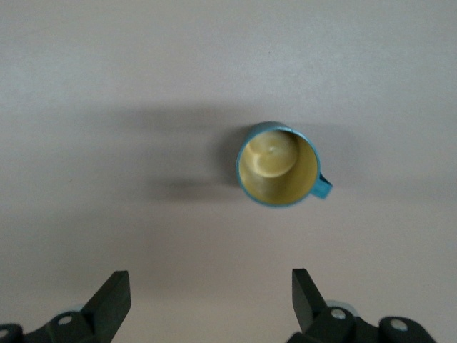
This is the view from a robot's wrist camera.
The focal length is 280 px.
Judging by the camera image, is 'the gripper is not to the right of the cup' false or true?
true
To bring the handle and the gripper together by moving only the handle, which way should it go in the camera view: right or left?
left
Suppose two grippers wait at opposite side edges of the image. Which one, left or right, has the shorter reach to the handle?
right
